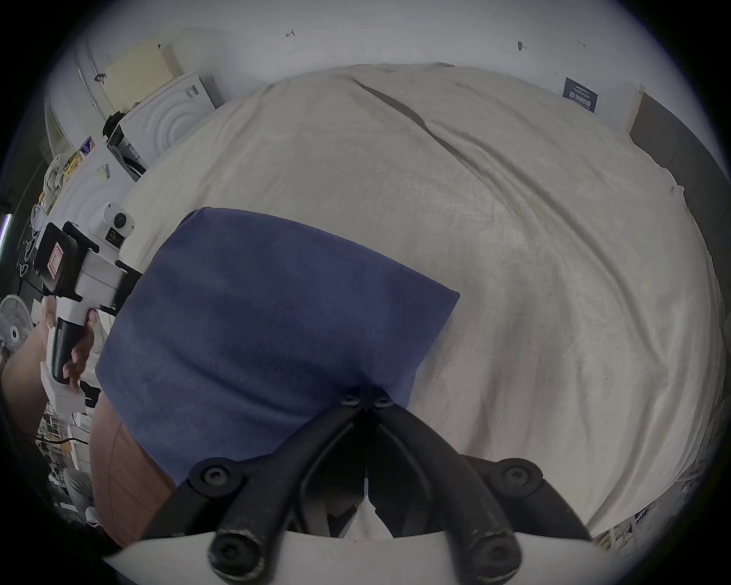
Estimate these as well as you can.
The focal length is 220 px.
The estimated depth of the spot at 369,193 from the camera is 16 cm.
The estimated depth of the spot at 516,195 from the camera is 14 cm.
The estimated depth of the spot at 483,365 from the camera is 10 cm.
The estimated depth of the spot at 327,423 from the camera is 7 cm.
The estimated depth of the spot at 248,215 from the camera is 13 cm.
